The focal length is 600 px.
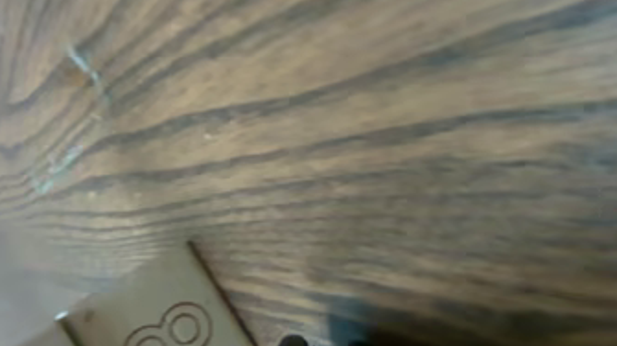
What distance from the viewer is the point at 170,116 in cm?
11.4

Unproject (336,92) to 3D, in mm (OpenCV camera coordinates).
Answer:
(3, -10, 73)

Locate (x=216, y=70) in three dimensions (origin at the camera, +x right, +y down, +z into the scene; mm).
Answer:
(-14, -16, 93)

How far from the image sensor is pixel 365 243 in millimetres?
82

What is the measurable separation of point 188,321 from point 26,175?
6.10 inches

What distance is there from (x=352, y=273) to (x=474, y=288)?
0.023 metres

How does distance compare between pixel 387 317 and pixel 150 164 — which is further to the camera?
pixel 150 164

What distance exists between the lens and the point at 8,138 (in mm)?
247

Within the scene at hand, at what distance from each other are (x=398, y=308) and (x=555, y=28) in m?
0.047

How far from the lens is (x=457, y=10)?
5.4 centimetres

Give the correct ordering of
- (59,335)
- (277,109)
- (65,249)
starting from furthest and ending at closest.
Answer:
(65,249)
(59,335)
(277,109)

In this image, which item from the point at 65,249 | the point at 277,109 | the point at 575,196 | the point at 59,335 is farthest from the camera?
the point at 65,249

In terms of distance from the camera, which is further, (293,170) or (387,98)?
(293,170)

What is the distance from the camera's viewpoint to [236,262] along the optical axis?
0.120 metres

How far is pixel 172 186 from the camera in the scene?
0.423 feet

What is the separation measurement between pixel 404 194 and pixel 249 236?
0.045 metres

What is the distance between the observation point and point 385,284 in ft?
0.271

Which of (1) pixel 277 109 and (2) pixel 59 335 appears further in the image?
(2) pixel 59 335

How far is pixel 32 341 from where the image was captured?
0.378ft

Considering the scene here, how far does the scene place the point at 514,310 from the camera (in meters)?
0.065

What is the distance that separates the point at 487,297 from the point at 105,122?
0.107 m

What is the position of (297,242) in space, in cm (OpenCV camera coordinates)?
(-0.2, 1.1, 9.7)

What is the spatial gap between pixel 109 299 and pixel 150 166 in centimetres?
2.9
